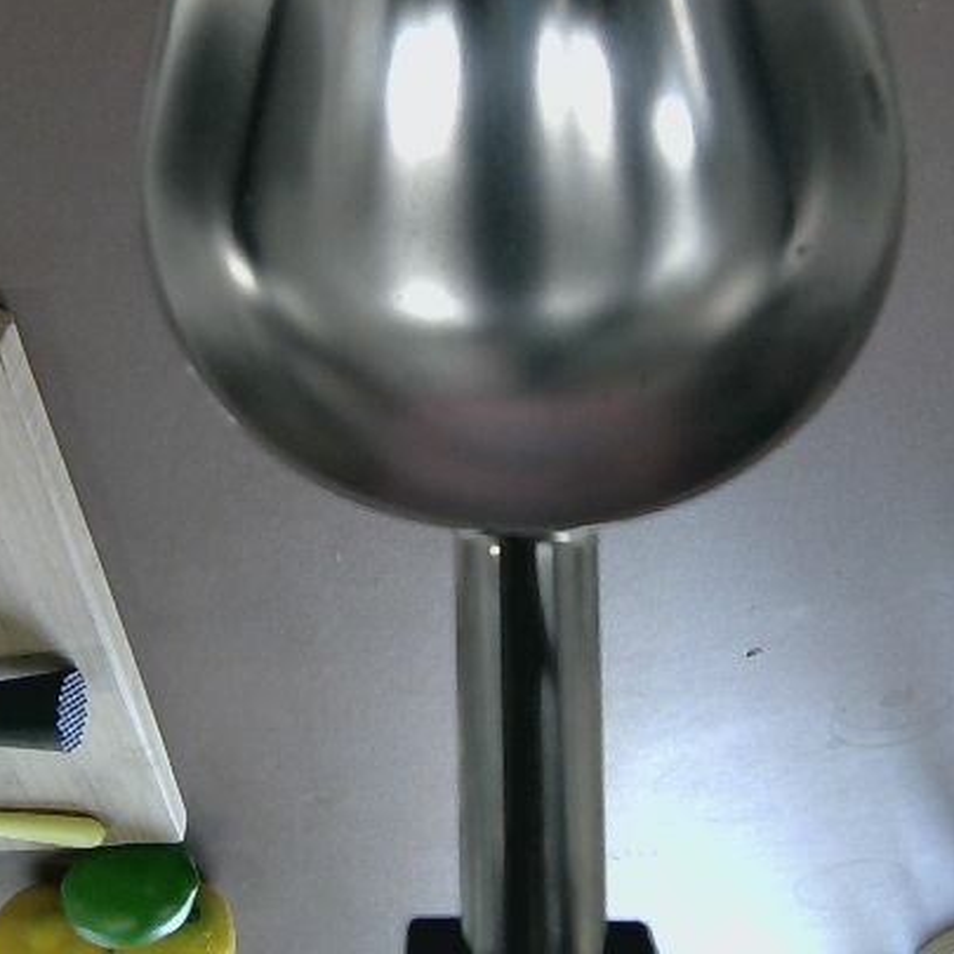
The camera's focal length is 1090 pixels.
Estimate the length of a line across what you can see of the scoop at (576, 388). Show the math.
Physical size ≈ 6.6 cm
Endpoints: (215, 388), (827, 388)
Size in the image = 827 - 215 = 612 px
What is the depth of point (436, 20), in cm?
10.0
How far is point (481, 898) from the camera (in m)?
0.112
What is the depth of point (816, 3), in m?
0.109
